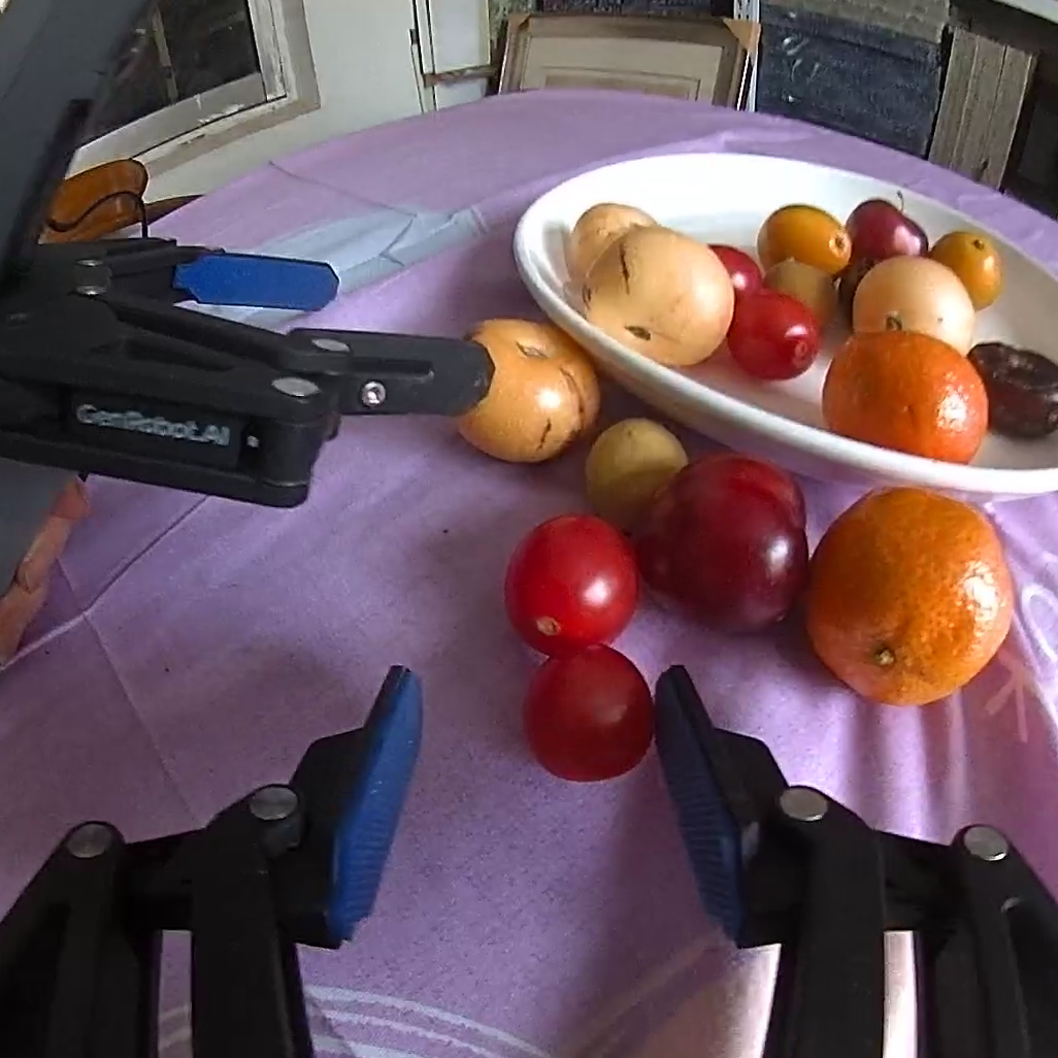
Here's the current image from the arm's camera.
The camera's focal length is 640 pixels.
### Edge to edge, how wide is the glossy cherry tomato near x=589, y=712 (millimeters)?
25 mm

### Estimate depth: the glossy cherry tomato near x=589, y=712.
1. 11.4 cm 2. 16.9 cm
1.

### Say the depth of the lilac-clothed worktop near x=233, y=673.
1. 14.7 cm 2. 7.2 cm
1.

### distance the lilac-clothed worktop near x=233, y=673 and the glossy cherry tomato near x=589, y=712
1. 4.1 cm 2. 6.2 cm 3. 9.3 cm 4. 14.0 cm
3.

